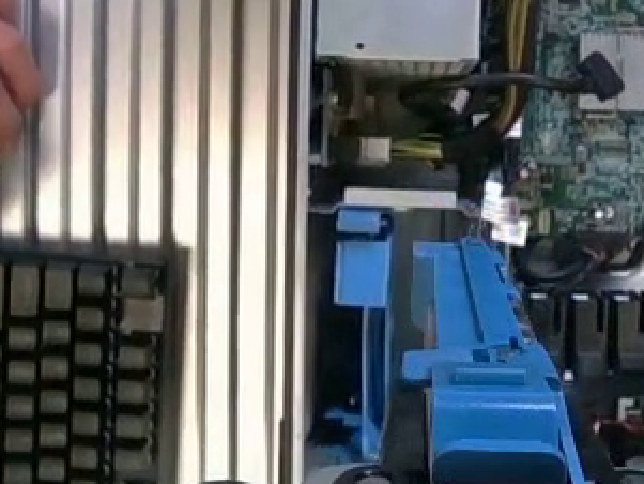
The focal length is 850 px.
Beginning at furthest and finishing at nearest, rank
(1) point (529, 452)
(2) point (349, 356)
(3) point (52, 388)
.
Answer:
(3) point (52, 388) → (2) point (349, 356) → (1) point (529, 452)

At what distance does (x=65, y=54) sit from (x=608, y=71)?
12.19 inches

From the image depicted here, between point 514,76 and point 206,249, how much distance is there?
0.218 m

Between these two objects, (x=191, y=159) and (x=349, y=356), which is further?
(x=191, y=159)

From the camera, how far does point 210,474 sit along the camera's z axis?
1.684 ft

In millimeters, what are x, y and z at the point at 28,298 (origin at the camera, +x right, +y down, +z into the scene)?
(-159, 30, 483)

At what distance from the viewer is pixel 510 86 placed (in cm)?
38.0

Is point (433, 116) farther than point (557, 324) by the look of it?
Yes

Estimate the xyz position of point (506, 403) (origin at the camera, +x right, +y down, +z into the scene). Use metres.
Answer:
(0.026, 0.022, 0.117)

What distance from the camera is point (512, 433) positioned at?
0.114 m

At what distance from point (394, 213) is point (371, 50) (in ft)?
0.220

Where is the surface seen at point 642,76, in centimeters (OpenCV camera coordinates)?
(17.6, -9.1, 44.0)

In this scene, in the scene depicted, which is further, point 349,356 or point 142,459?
point 142,459

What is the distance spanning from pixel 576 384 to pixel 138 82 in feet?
0.979

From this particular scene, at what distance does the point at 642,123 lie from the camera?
452 millimetres

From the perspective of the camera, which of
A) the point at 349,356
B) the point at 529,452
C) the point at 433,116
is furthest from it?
the point at 433,116

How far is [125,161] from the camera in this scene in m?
0.506

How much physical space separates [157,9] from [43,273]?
16.1 centimetres

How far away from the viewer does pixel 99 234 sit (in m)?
0.514

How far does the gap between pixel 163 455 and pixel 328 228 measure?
0.783ft

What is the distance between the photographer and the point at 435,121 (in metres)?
0.458

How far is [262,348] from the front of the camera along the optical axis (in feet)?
1.647

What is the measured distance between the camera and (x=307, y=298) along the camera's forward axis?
368 millimetres
